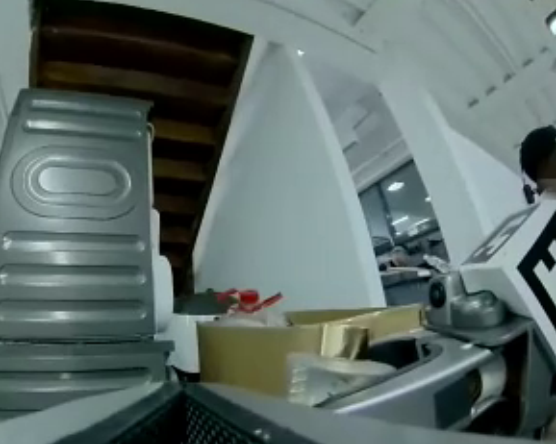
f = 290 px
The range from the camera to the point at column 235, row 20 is 1362 mm.
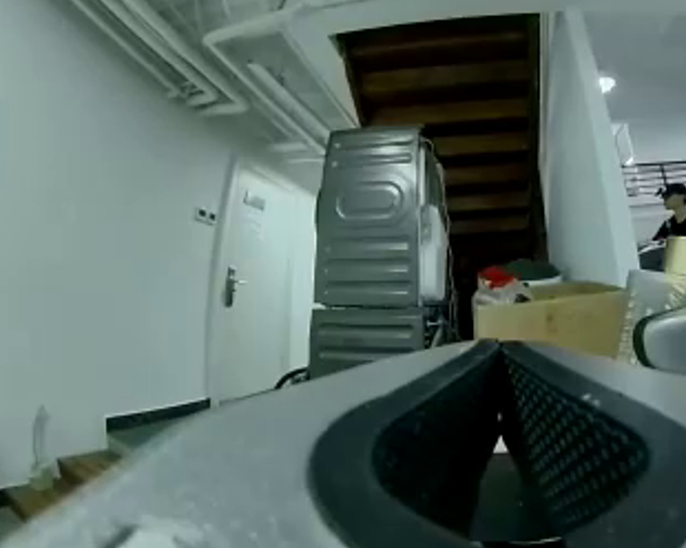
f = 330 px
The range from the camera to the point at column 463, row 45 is 1562 mm.
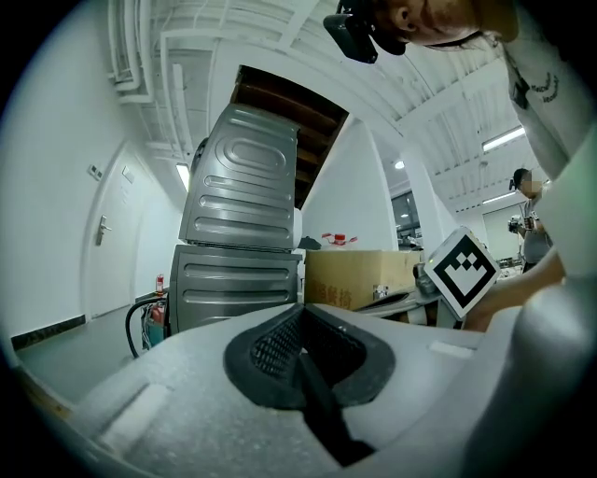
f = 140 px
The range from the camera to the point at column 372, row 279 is 509 mm.
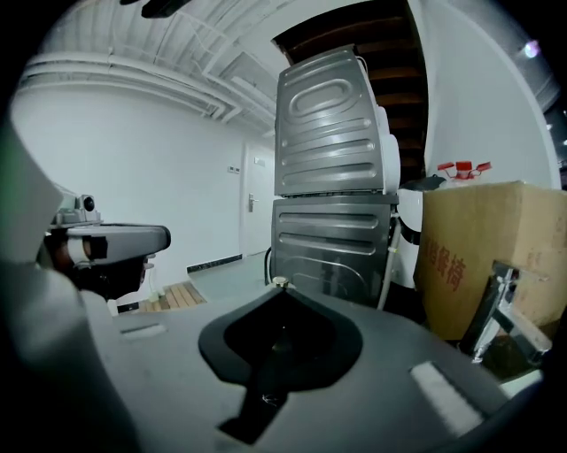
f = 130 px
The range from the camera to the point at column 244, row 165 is 2047 mm.
